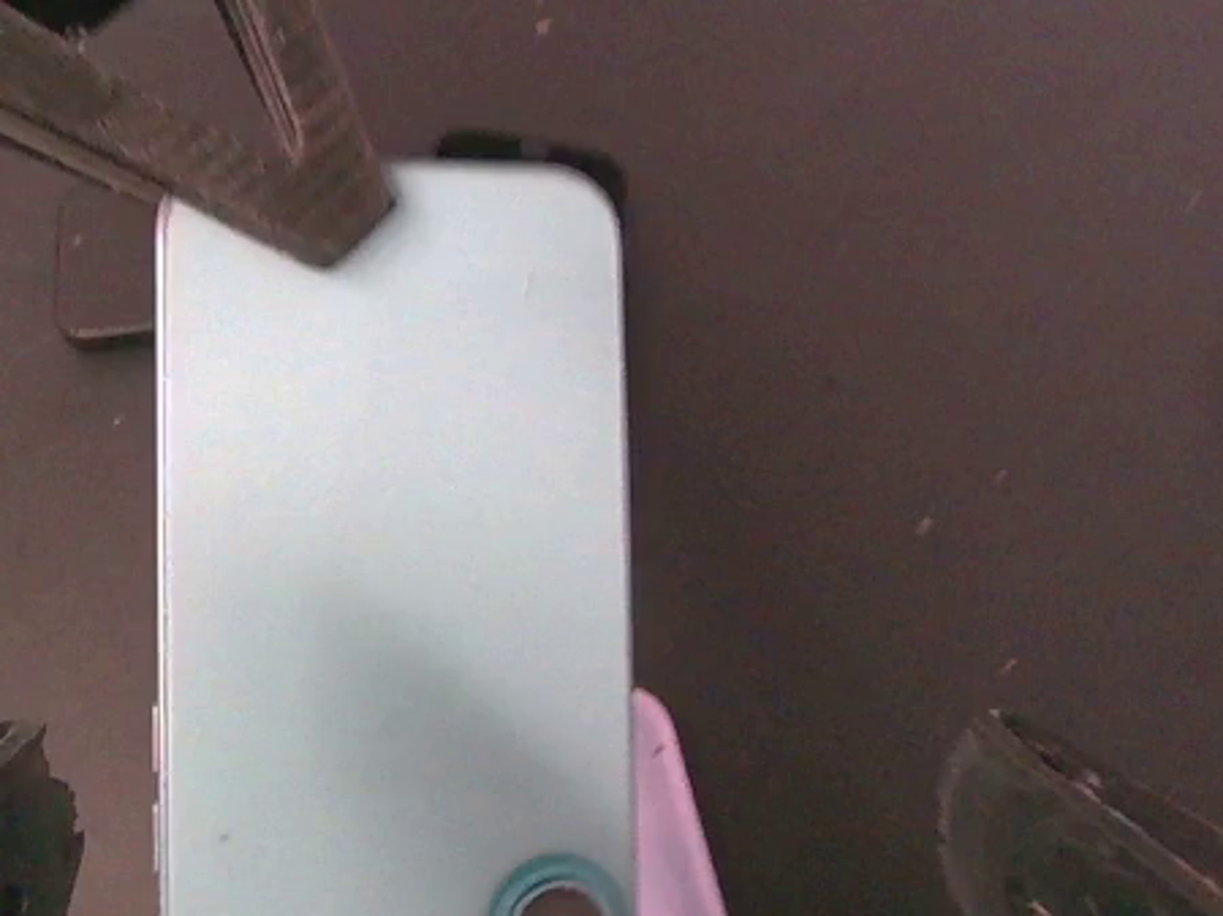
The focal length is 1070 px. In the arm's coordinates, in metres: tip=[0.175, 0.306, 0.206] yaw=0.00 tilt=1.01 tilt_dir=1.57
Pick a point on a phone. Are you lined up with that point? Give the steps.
Phone: pixel (395, 767)
Spot straight below the gripper: (508, 863)
Error right in the image ≈ -0.015 m
Error up in the image ≈ 0.011 m
Image right, in the arm's axes = (cos(yaw), sin(yaw)) = (cos(0.00), sin(0.00)) = (1.000, 0.000)
Image up, in the arm's axes = (-sin(yaw), cos(yaw)) = (0.000, 1.000)
Move = error right * image right + error up * image up = -0.015 * (1.000, 0.000) + 0.011 * (0.000, 1.000) = (-0.015, 0.011) m
New position = tip + move = (0.175, 0.306) + (-0.015, 0.011) = (0.160, 0.317) m
Length of the move = sqrt((-0.015)^2 + 0.011^2) = 0.019 m
Lined up (within 0.02 m)? 0.019 < 0.02, so yes
